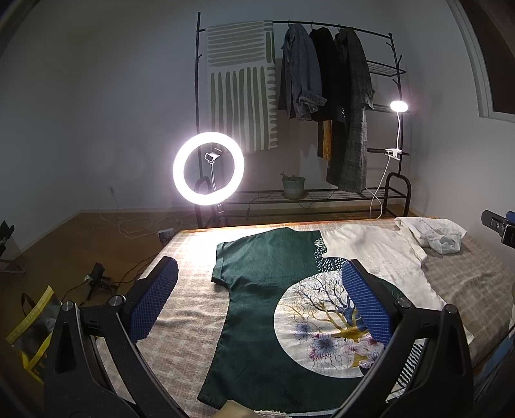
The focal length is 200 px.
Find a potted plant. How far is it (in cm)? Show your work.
Location: (292, 186)
Endpoints: (293, 175), (295, 199)
Size in pixels = √((295 - 293)² + (199 - 175)²) = 24 px
Real size ≈ 15.2 cm
Depth = focal length · real size / size in pixels = 200 · 15.2 / 24 = 126.7 cm
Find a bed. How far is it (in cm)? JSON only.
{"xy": [198, 316], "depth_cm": 34.6}
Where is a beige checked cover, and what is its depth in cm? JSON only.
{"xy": [193, 289], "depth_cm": 42.6}
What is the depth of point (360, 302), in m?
0.08
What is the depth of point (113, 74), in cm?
132.7
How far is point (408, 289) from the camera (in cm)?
32.3
